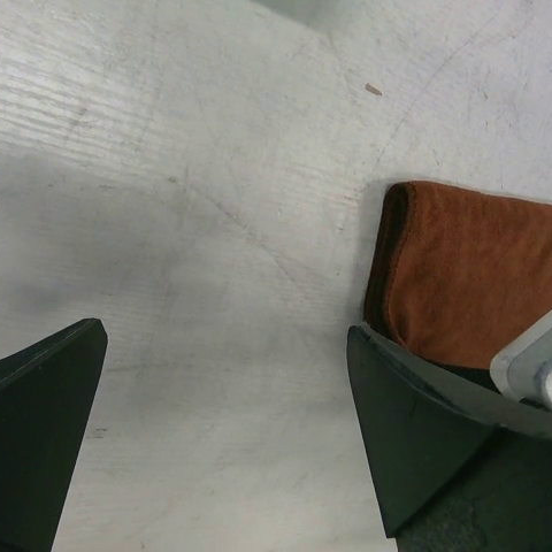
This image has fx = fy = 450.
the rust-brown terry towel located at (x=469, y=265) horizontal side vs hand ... right
